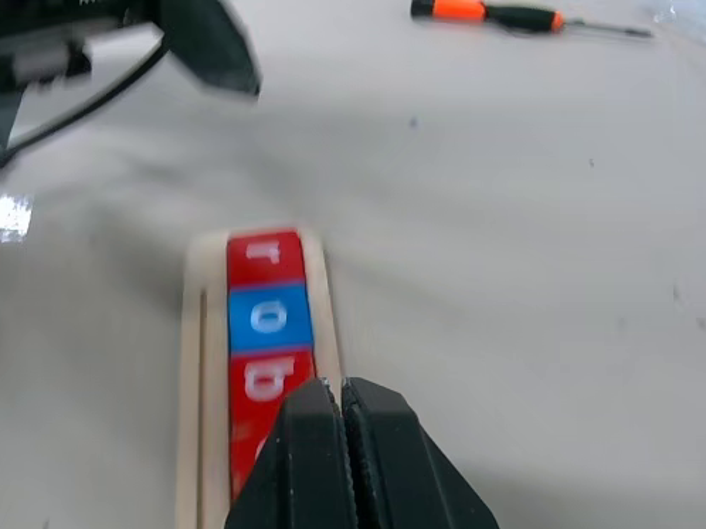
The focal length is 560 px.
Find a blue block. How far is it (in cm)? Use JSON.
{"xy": [267, 315], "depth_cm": 21.9}
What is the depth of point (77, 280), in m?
0.250
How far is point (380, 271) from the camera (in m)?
0.242
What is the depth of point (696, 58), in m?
0.319
